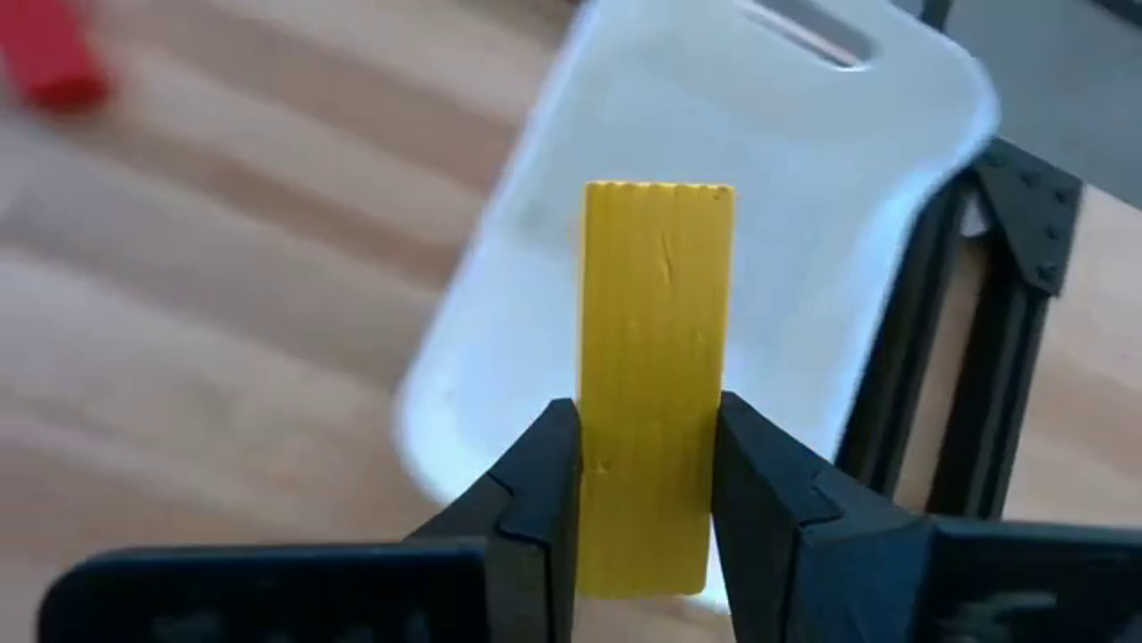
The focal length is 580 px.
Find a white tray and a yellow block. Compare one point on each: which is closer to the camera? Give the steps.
White tray: pixel (687, 99), depth: about 26.2 cm
Yellow block: pixel (655, 224), depth: about 9.0 cm
Compare the depths: 9.0 < 26.2
Answer: yellow block
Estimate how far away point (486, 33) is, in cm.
25.0
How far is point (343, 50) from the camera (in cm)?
23.6
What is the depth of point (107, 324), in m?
0.207
